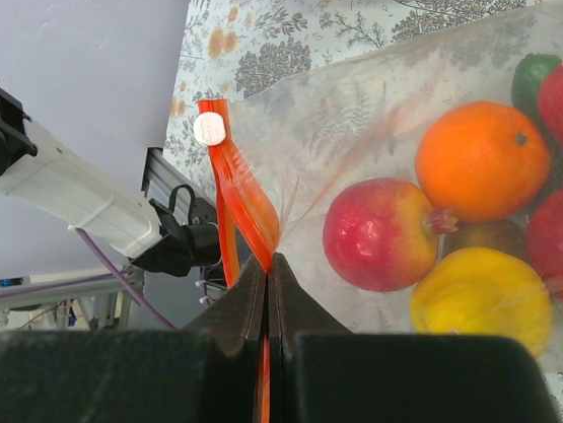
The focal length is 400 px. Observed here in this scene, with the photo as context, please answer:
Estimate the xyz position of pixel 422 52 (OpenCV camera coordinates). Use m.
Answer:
(0.122, -0.137, 0.344)

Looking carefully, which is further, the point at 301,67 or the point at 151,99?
the point at 151,99

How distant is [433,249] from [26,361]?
0.789 ft

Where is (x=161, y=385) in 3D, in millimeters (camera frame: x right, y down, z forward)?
(-9, 14, 31)

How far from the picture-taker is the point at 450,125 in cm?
24.3

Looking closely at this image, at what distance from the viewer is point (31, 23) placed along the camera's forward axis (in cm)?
59.2

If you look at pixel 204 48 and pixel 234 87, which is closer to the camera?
pixel 234 87

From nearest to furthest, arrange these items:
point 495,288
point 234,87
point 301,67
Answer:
point 495,288, point 301,67, point 234,87

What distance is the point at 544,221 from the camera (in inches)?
8.98

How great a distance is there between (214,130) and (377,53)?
0.868 ft

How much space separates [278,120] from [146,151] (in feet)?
1.428

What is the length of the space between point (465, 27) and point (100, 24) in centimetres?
57.9

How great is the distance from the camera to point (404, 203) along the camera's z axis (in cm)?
25.0

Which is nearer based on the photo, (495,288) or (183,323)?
(495,288)

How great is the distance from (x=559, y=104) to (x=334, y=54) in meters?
0.249

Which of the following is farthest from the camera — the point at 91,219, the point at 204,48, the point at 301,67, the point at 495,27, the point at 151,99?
the point at 151,99

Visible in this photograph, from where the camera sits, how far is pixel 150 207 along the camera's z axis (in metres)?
0.495

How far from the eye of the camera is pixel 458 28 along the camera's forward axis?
0.322 meters

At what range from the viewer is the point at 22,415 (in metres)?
0.030

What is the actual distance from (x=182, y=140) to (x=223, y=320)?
65.6 cm

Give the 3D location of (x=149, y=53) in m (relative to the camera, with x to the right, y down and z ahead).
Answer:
(-0.240, -0.287, 0.713)

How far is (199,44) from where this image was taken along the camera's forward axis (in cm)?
65.0

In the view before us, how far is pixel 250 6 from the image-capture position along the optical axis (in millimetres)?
542
